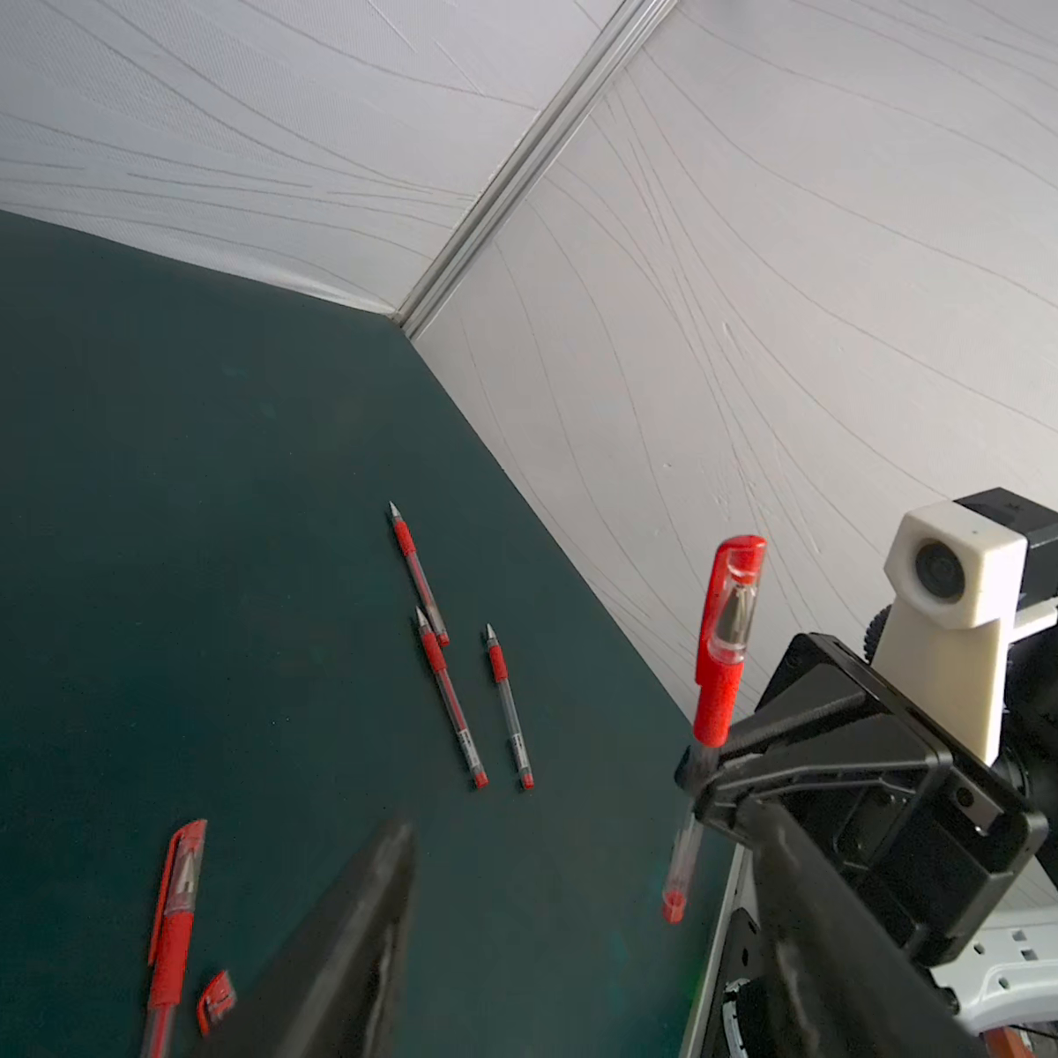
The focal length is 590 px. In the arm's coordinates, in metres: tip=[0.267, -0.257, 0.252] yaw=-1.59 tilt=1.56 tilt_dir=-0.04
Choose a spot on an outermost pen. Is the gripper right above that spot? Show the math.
Outermost pen: at (399, 526)
Going straight down, the gripper lands: below the image
Error right in the image ≈ -0.005 m
Error up in the image ≈ 0.378 m
Image right, in the arm's axes = (cos(yaw), sin(yaw)) = (cos(-1.59), sin(-1.59)) = (-0.019, -1.000)
Image up, in the arm's axes = (-sin(yaw), cos(yaw)) = (1.000, -0.019)
Move = error right × image right + error up × image up = -0.005 × (-0.019, -1.000) + 0.378 × (1.000, -0.019) = (0.378, -0.002) m
Target = tip + move = (0.267, -0.257) + (0.378, -0.002) = (0.645, -0.259) m
Length of the move = √(0.378² + (-0.002)²) = 0.378 m
Lined up (within 0.02 m)? 0.378 ≥ 0.02, so no
